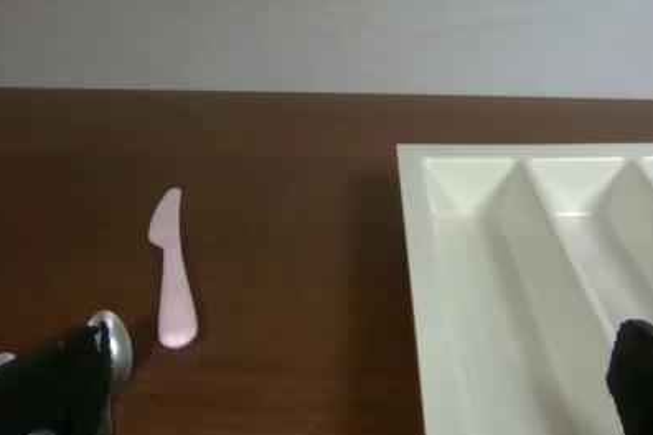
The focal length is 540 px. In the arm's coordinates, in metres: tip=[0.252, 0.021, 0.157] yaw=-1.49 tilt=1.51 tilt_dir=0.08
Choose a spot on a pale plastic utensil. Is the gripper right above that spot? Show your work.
Pale plastic utensil: pixel (180, 327)
Spot straight below the gripper: below the image
Offset right in the image ≈ -0.105 m
Offset up in the image ≈ 0.154 m
Image right, in the arm's axes = (cos(yaw), sin(yaw)) = (cos(-1.49), sin(-1.49)) = (0.081, -0.997)
Image up, in the arm's axes = (-sin(yaw), cos(yaw)) = (0.997, 0.081)
Move = offset right × image right + offset up × image up = -0.105 × (0.081, -0.997) + 0.154 × (0.997, 0.081) = (0.145, 0.117) m
Target = tip + move = (0.252, 0.021) + (0.145, 0.117) = (0.397, 0.138) m
Length of the move = √(0.145² + 0.117²) = 0.186 m
Lined up (within 0.02 m)? 0.186 ≥ 0.02, so no
